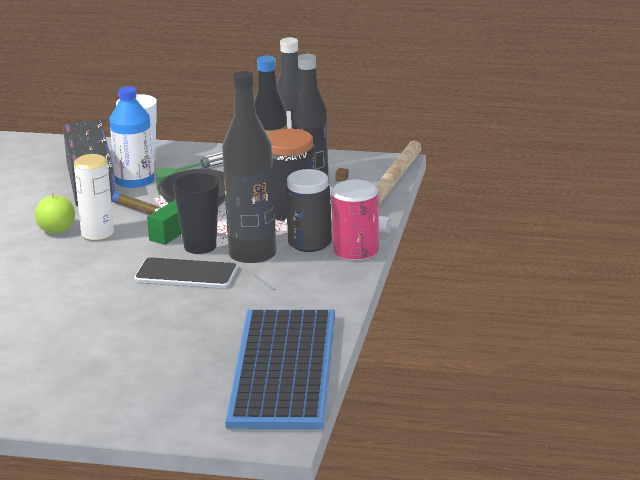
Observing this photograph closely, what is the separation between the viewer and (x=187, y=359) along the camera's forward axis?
96.53 inches

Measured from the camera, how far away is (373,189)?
8.784 feet

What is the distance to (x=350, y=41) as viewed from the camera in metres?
5.94

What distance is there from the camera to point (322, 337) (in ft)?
8.08

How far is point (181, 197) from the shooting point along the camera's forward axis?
8.829 feet

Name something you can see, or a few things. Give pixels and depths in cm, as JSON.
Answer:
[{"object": "screwdriver", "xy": [207, 162], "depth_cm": 302.0}, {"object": "bottle", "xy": [248, 180], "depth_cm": 264.3}]

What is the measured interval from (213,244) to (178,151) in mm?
402

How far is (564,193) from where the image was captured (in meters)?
4.82

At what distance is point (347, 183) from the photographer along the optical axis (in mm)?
2700

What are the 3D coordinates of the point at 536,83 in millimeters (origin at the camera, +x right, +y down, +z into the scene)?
(695, -502, 5548)

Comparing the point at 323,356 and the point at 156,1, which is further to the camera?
the point at 156,1

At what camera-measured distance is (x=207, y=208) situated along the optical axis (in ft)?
8.86

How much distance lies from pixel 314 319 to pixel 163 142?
742 mm

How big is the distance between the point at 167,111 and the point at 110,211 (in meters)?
2.68

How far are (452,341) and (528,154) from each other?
110.5 centimetres

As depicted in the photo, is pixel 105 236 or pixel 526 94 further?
pixel 526 94

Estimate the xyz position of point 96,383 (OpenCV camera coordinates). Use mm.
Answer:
(-310, 199, 2402)
